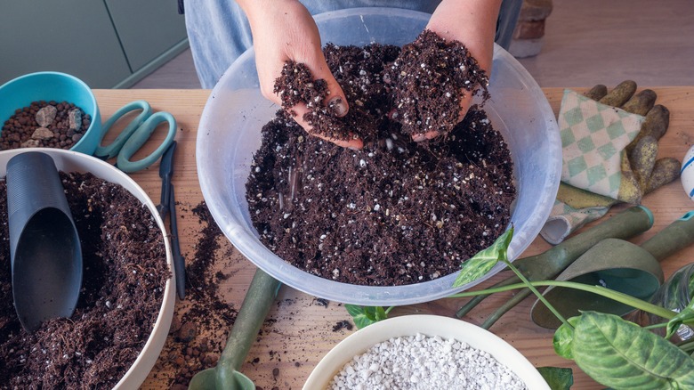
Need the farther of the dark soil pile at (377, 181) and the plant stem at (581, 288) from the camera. dark soil pile
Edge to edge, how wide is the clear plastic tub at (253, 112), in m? 0.396
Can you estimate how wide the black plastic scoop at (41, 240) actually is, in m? 0.069
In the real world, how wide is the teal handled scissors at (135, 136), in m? 0.096
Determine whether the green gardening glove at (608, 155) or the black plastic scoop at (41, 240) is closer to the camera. black plastic scoop
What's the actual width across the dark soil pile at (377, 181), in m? 0.266
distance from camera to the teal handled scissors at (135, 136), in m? 0.775
